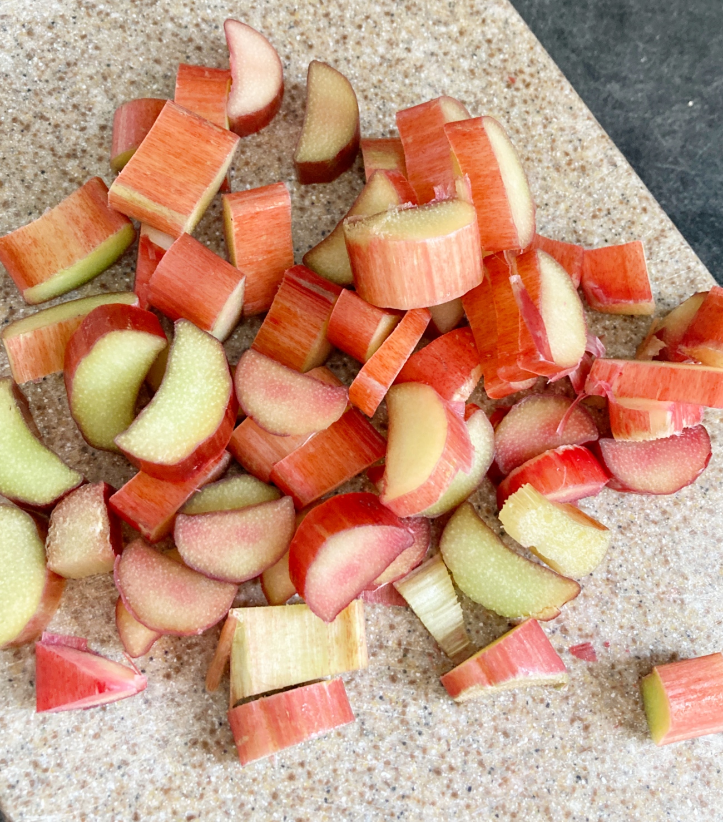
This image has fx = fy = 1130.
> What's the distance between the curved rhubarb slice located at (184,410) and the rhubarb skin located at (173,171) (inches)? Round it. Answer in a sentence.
I get 2 inches.
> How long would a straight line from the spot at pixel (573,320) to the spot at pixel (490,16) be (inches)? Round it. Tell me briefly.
About 3 inches.
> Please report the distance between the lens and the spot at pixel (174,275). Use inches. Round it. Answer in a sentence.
The depth is 9 inches.
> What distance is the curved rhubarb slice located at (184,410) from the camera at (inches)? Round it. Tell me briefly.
Roughly 8 inches from the viewpoint.
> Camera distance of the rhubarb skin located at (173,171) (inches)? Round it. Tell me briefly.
Around 9 inches.
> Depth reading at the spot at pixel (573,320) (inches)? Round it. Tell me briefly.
Close to 9 inches.
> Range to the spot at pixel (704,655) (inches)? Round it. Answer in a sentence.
It's about 10 inches away.
